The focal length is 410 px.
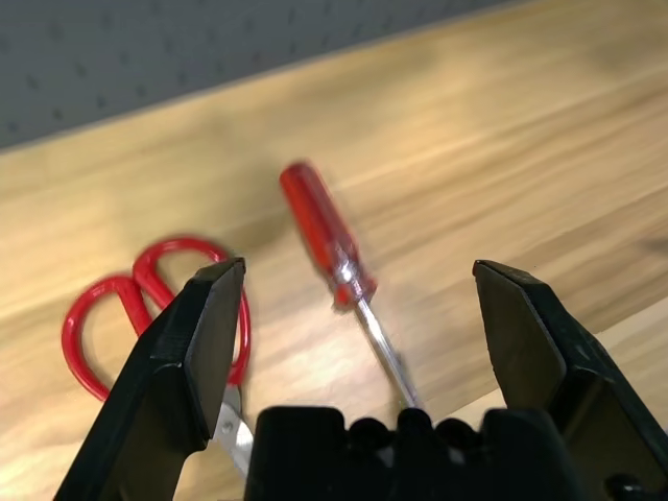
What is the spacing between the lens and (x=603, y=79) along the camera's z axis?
0.920ft

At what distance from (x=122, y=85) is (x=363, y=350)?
0.655 ft

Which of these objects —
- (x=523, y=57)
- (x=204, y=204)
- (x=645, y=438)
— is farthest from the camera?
(x=523, y=57)

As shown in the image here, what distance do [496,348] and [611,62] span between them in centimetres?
28.6

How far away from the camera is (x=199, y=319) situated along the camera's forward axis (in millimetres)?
91

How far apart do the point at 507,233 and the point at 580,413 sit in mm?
175

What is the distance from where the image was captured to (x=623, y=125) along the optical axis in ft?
0.875

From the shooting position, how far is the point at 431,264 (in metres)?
0.226

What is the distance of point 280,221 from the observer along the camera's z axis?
0.763 feet

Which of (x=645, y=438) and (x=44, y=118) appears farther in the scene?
(x=44, y=118)

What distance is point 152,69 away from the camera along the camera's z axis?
0.765ft

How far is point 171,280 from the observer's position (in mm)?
217

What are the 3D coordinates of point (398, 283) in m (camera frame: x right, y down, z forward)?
(0.036, 0.018, 0.221)

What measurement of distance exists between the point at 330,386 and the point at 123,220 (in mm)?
145

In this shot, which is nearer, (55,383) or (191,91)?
(55,383)

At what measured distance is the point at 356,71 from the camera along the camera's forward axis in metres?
0.275

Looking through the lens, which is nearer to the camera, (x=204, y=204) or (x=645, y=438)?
(x=645, y=438)

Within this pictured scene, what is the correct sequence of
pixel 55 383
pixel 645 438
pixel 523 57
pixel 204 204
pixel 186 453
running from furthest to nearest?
pixel 523 57, pixel 204 204, pixel 55 383, pixel 186 453, pixel 645 438

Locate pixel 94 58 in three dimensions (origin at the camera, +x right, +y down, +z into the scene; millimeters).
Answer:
(-123, -100, 213)

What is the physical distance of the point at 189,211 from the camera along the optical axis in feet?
0.763

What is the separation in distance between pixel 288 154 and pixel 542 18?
220mm

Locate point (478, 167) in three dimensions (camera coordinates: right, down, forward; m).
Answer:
(0.090, -0.051, 0.250)

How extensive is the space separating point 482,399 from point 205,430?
0.505 feet
